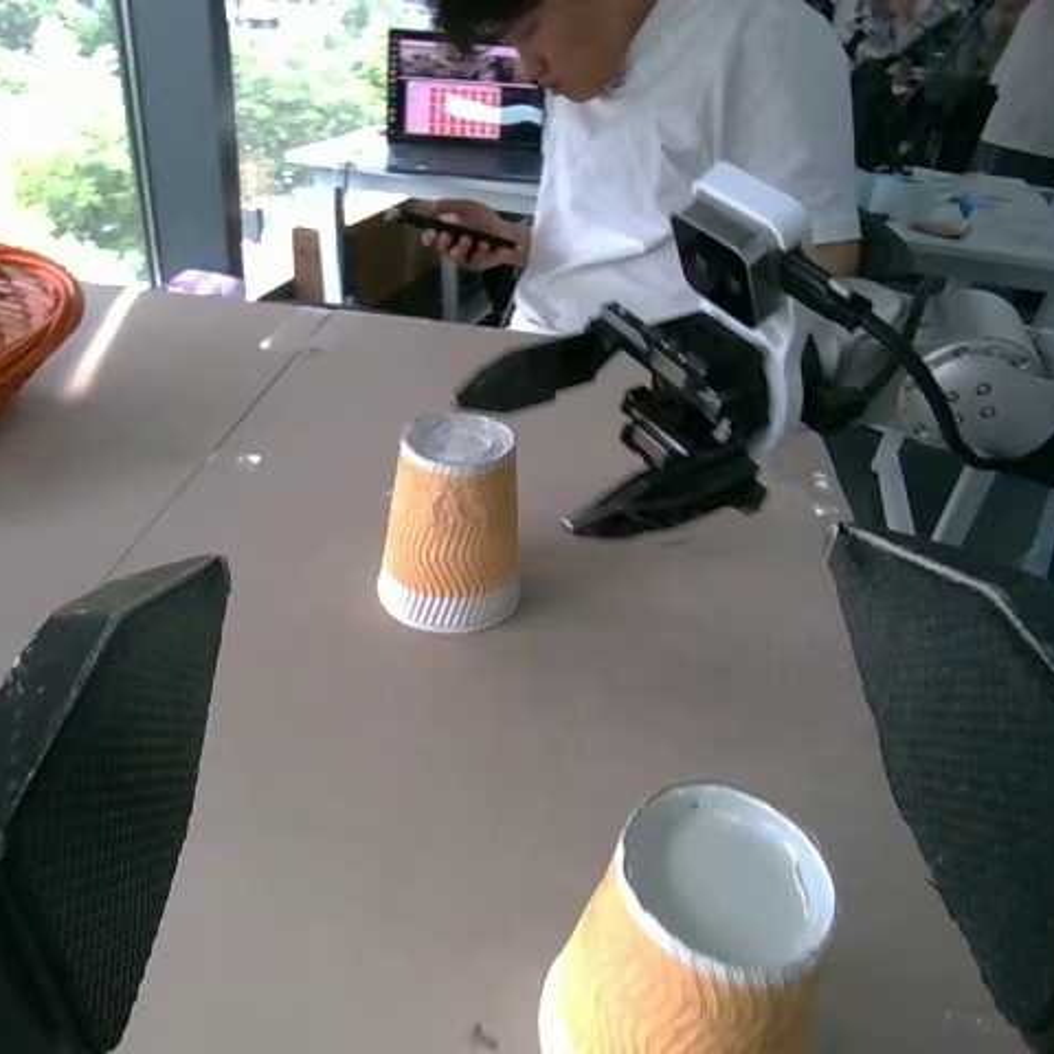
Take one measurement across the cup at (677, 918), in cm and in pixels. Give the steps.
Actual size ≈ 5.9 cm
Opposite edges: (582, 918), (835, 918)
Size in the image = 835 - 582 = 253 px
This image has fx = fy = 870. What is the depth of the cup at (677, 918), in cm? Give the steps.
Distance = focal length × actual size / size in the image = 870 × 5.9 / 253 = 20.3 cm
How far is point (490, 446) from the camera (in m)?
0.36
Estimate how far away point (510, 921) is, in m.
0.29
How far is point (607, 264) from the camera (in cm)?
101.6
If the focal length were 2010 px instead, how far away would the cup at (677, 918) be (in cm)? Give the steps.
Distance = focal length × actual size / size in the image = 2010 × 5.9 / 253 = 46.9 cm
